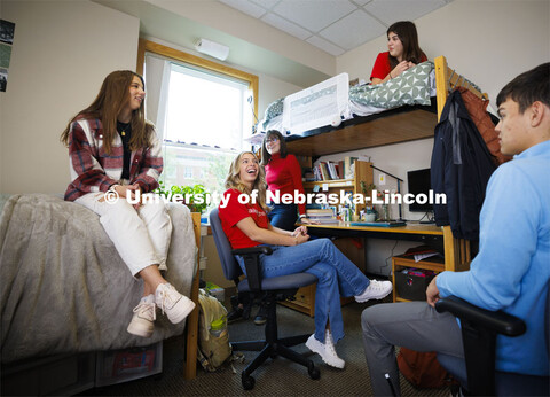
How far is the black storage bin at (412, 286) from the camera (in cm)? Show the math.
Opposite edges: (394, 275), (435, 275)
Real span ≈ 29.8 cm
Apparent span = 435 − 394 = 41 px
Focal length ≈ 270 px
Distance from the camera = focal length × real span ÷ apparent span = 270 × 29.8 ÷ 41 = 196.2 cm
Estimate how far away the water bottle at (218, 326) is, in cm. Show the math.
Opposite edges: (219, 318), (219, 337)
Real span ≈ 10.5 cm
Apparent span = 337 − 318 = 19 px
Distance from the camera = focal length × real span ÷ apparent span = 270 × 10.5 ÷ 19 = 149.2 cm
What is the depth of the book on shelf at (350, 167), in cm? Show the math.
Opposite edges: (350, 156), (347, 179)
Real span ≈ 25.2 cm
Apparent span = √((350 − 347)² + (179 − 156)²) = 23 px
Distance from the camera = focal length × real span ÷ apparent span = 270 × 25.2 ÷ 23 = 295.8 cm
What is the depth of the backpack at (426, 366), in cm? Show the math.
Opposite edges: (399, 371), (455, 380)
Real span ≈ 26.7 cm
Apparent span = √((455 − 399)² + (380 − 371)²) = 57 px
Distance from the camera = focal length × real span ÷ apparent span = 270 × 26.7 ÷ 57 = 126.5 cm
